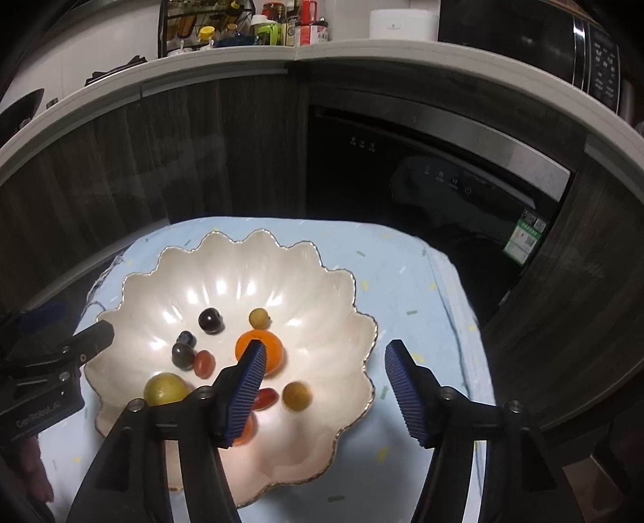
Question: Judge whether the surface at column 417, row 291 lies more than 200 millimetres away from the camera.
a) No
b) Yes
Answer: b)

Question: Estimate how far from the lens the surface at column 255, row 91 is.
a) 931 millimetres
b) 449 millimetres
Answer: b)

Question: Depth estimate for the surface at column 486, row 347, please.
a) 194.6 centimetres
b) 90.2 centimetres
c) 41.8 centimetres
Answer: c)

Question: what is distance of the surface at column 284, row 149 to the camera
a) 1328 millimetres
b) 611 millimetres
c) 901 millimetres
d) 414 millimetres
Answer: b)

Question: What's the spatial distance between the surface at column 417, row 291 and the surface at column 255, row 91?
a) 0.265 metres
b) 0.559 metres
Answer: b)

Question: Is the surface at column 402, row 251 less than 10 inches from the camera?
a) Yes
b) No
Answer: b)

